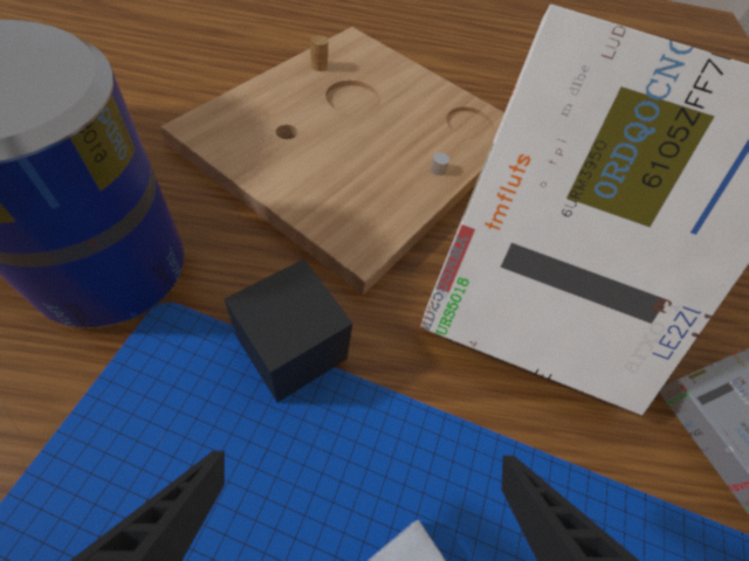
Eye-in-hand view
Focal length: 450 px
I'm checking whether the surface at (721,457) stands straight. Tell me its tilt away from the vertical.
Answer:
approx. 0 deg
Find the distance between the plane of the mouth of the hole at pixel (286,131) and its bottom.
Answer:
approx. 1.0 cm
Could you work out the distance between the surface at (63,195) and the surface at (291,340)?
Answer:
approx. 9.4 cm
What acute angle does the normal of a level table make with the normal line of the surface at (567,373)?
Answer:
approx. 56 deg
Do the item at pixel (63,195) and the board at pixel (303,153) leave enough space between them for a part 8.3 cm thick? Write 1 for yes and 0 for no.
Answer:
0
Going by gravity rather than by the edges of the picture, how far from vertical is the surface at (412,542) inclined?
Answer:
approx. 90 deg
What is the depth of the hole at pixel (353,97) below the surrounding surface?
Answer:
approx. 0.4 cm
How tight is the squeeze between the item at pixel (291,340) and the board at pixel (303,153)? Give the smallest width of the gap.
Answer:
approx. 2.5 cm
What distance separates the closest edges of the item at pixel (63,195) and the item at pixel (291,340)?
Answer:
approx. 4.2 cm
